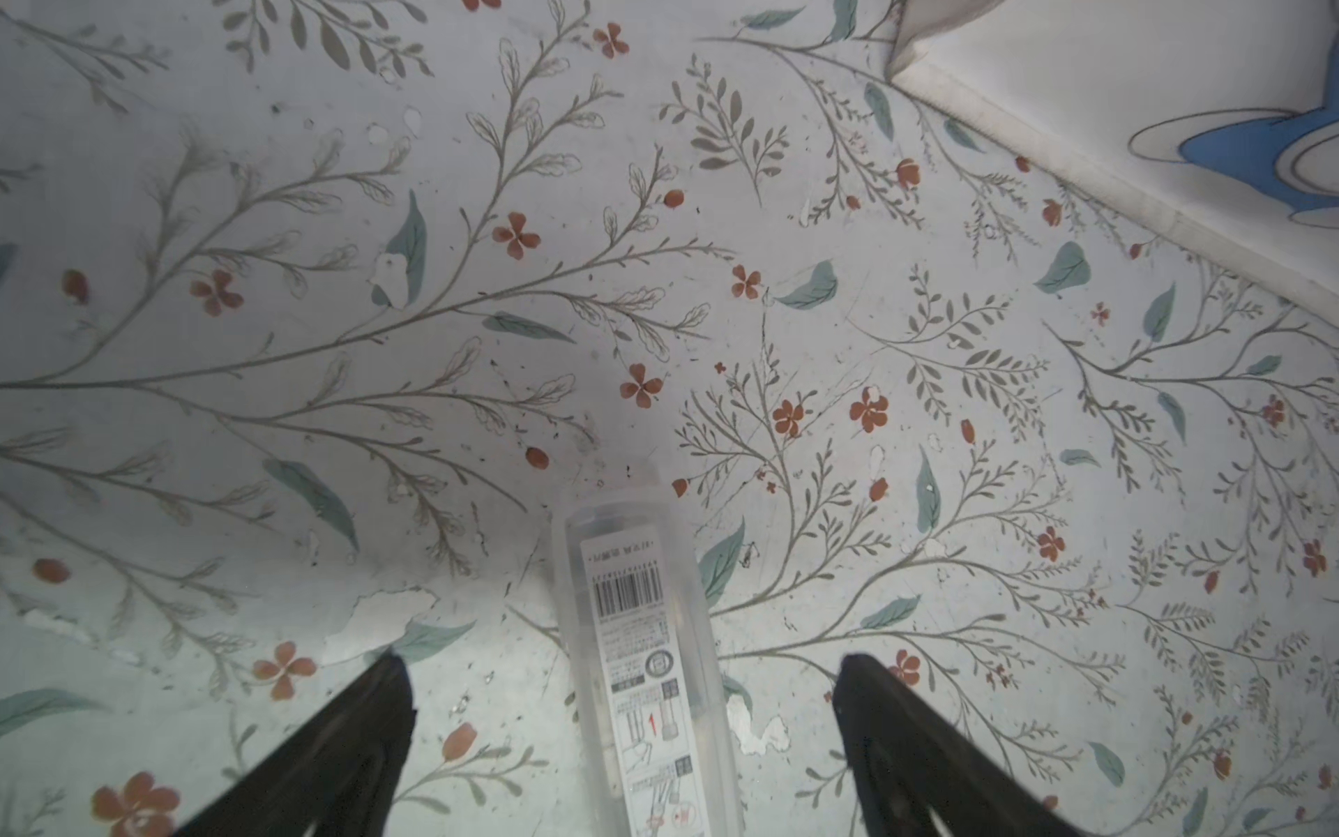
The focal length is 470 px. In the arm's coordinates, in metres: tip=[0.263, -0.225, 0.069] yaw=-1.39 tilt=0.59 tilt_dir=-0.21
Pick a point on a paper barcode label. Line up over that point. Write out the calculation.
Paper barcode label: pixel (625, 591)
Where the gripper would land: (600, 606)
Offset right in the image: about 0.008 m
Offset up in the image: about 0.003 m
Image right, in the arm's axes = (cos(yaw), sin(yaw)) = (cos(-1.39), sin(-1.39)) = (0.180, -0.984)
Image up, in the arm's axes = (-sin(yaw), cos(yaw)) = (0.984, 0.180)
Move = offset right * image right + offset up * image up = 0.008 * (0.180, -0.984) + 0.003 * (0.984, 0.180) = (0.004, -0.007) m
Goal = tip + move = (0.263, -0.225) + (0.004, -0.007) = (0.267, -0.232) m
Distance to move = sqrt(0.004^2 + (-0.007)^2) = 0.008 m
Lined up to begin with (within 0.02 m)? 0.008 < 0.02, so yes
